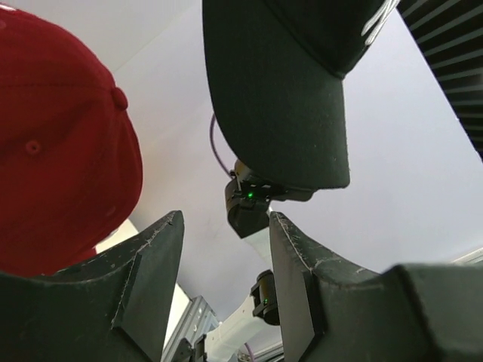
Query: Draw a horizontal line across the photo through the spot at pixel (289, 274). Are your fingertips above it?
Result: Yes.
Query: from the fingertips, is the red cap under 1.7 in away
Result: No
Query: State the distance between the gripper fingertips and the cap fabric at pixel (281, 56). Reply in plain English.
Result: Distance from the fingertips to the cap fabric at pixel (281, 56): 3.7 in.
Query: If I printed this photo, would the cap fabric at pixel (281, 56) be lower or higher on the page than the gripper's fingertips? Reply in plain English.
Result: The cap fabric at pixel (281, 56) is higher in the photo.
